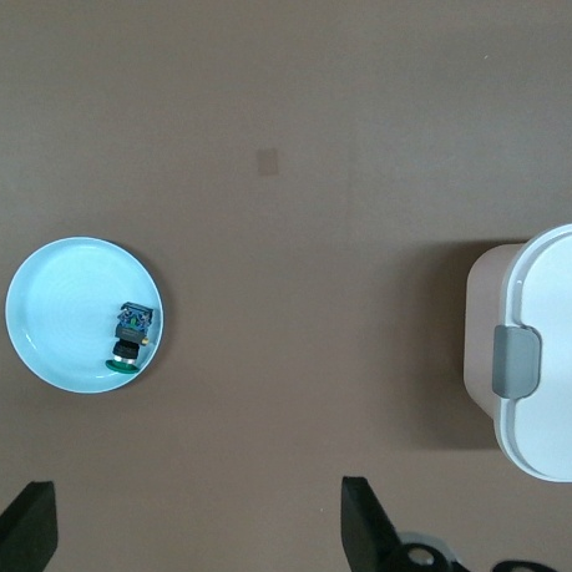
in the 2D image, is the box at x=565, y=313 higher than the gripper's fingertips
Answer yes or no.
Yes

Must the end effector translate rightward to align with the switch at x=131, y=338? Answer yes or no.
No

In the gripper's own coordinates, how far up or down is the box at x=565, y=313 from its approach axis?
Up by 3 centimeters

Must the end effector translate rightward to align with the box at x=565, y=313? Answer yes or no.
Yes

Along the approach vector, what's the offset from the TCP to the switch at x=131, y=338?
Approx. 38 centimeters

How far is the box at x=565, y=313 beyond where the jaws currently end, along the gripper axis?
Approx. 25 centimeters

